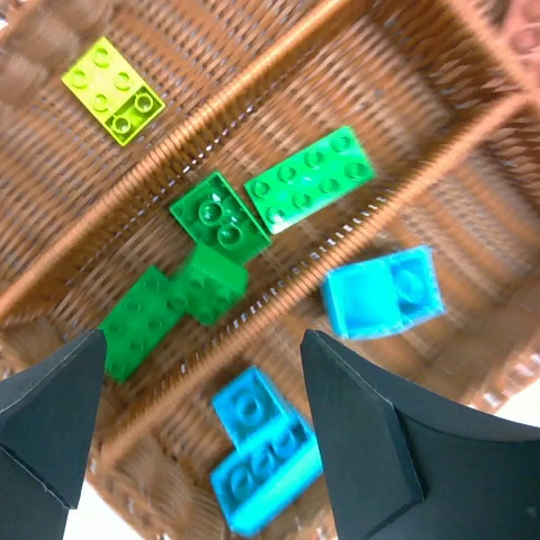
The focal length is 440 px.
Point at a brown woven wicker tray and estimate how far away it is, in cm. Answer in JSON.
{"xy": [16, 216], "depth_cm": 26.0}
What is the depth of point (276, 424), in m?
0.225
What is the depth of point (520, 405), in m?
0.257
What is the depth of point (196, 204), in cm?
23.1
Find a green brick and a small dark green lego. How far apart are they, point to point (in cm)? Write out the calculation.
Green brick: pixel (333, 165), depth ≈ 23.5 cm
Small dark green lego: pixel (210, 284), depth ≈ 22.2 cm
Difference across the image ≈ 9.0 cm
Depth difference = 23.5 - 22.2 = 1.3 cm
Straight-line distance = sqrt(difference across the image^2 + depth difference^2) = sqrt(9.0^2 + 1.3^2) = 9.1 cm
